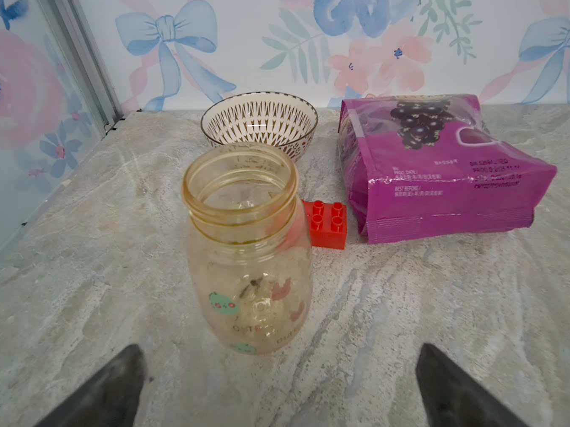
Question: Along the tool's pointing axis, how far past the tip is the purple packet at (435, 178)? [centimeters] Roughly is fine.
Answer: 12

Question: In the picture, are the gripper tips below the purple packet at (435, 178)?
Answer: yes

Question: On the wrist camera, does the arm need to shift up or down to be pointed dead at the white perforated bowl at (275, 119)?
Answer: up

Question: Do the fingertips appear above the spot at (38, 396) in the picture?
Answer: yes

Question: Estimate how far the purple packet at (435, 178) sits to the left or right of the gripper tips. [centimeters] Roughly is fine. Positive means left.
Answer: -11

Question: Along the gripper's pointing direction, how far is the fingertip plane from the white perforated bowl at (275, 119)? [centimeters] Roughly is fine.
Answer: 26

